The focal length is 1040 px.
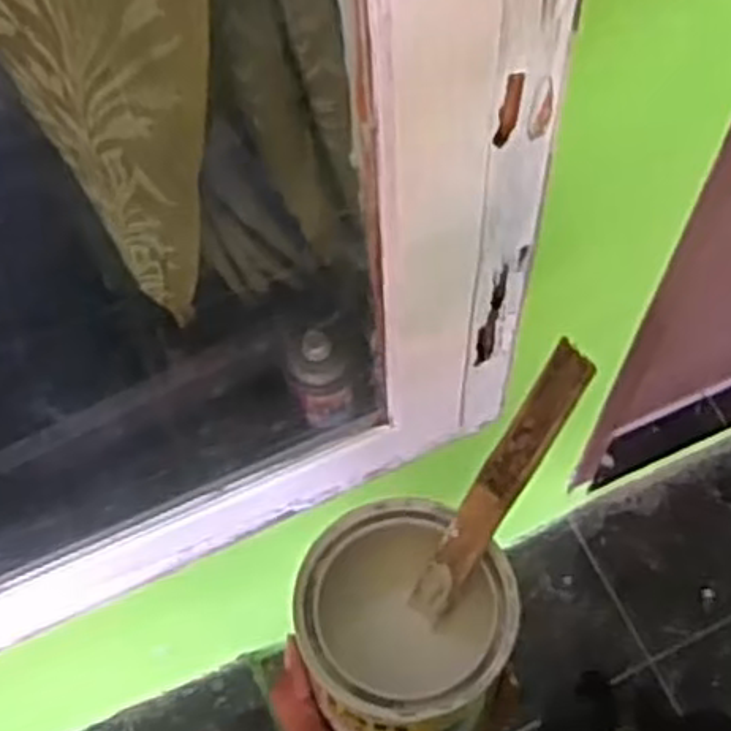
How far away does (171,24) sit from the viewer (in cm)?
49.9

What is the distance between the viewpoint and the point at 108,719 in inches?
57.04

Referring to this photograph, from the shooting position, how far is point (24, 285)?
1.92 metres

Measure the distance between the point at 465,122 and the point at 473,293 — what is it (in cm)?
21.6

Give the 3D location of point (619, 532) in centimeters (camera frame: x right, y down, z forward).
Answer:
(39.3, 25.8, 159.8)

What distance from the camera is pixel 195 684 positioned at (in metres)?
1.44

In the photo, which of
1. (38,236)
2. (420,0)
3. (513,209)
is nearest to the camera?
(420,0)

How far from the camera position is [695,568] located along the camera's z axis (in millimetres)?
1568

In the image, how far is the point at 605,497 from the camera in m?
1.59

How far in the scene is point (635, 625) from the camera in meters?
1.53

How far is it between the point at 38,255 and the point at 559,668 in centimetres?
116.2

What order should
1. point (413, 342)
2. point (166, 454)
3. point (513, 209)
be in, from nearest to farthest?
point (513, 209)
point (413, 342)
point (166, 454)

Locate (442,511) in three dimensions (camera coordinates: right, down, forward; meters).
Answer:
(0.038, 0.072, 0.514)

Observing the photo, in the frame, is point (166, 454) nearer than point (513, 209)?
No

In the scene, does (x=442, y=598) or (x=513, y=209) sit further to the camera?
(x=513, y=209)

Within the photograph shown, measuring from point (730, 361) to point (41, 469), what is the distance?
1127 mm

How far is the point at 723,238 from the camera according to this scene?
1.47 m

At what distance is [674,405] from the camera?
157.3 centimetres

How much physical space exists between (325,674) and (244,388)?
0.41 meters

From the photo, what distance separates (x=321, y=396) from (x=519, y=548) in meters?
0.78

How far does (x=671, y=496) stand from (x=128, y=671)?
849 mm

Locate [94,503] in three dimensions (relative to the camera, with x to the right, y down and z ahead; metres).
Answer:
(-0.219, 0.112, 0.848)

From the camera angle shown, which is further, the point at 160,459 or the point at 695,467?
the point at 695,467
